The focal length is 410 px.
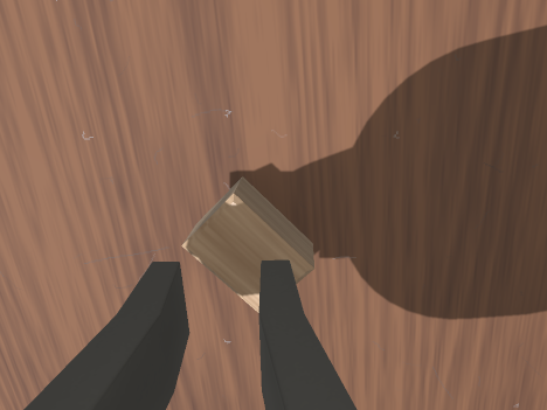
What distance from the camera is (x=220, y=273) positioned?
0.368ft

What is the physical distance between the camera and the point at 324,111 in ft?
0.38

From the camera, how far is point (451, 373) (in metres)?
0.14

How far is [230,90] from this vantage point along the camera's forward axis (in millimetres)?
117

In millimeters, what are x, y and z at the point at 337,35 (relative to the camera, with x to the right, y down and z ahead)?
(17, -44, 111)

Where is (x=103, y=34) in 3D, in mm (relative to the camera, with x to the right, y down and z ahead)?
(-47, -47, 114)

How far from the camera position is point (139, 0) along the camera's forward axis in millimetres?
111

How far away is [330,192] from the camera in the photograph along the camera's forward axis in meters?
0.12

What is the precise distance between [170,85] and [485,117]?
88mm

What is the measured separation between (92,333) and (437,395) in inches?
5.01

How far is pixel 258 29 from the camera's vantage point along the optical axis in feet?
0.37

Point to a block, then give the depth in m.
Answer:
(248, 241), 0.108 m

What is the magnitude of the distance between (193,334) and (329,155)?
0.258 ft

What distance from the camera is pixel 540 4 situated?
0.11m
